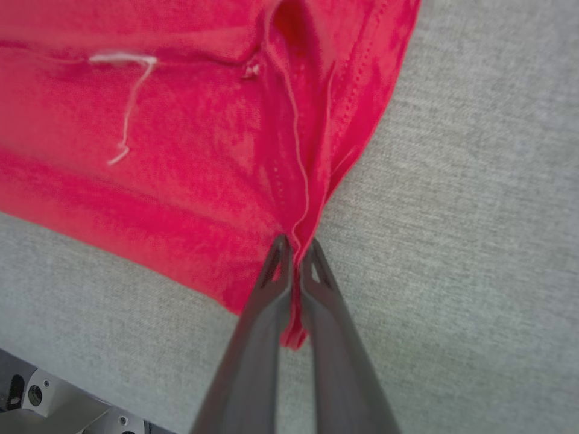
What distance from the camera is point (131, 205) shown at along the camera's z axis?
115mm

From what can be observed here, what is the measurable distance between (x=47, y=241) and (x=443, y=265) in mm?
160

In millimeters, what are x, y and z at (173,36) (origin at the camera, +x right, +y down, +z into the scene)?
(-41, -64, 103)

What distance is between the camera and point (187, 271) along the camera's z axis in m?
0.112

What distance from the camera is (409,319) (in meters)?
0.105

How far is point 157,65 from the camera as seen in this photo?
10.6cm

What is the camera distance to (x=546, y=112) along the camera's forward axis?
0.094 meters

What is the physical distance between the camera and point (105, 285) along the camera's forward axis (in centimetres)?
12.4

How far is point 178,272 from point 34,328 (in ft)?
0.292

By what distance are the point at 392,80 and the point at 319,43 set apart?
0.086ft

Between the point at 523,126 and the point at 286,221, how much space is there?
0.272ft

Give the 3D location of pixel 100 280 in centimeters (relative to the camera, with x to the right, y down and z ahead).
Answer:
(-8.1, 2.7, 12.4)

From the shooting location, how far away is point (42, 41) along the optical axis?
4.35 inches

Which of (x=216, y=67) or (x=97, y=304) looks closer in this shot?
(x=216, y=67)

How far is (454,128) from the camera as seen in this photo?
3.86 inches

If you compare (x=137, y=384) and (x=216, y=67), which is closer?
(x=216, y=67)

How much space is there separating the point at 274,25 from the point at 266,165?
0.153ft

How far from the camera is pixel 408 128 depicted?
100 mm

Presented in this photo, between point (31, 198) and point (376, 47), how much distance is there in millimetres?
147

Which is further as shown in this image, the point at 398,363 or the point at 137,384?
the point at 137,384

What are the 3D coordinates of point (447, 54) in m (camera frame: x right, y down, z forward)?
(0.052, -0.053, 0.097)
